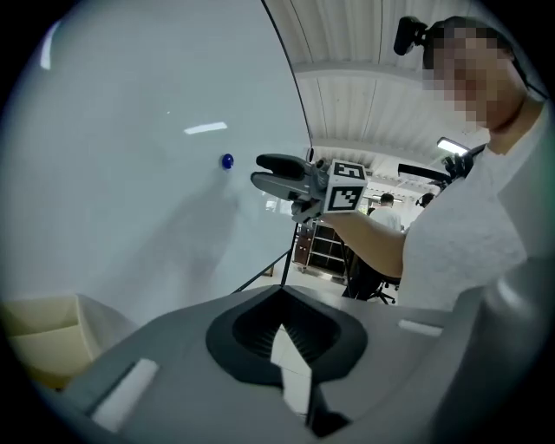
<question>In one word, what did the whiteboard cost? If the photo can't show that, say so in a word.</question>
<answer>Unknown</answer>
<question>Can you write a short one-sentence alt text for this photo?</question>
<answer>A person in a white shirt holds a gripper with black-and-white square markers near a large pale board.</answer>
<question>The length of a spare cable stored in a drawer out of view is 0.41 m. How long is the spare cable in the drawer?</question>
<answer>The spare cable is 0.41 m long.</answer>
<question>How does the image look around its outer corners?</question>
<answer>Dark, with a rounded fisheye edge.</answer>
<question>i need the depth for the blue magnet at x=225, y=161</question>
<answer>0.233 m</answer>
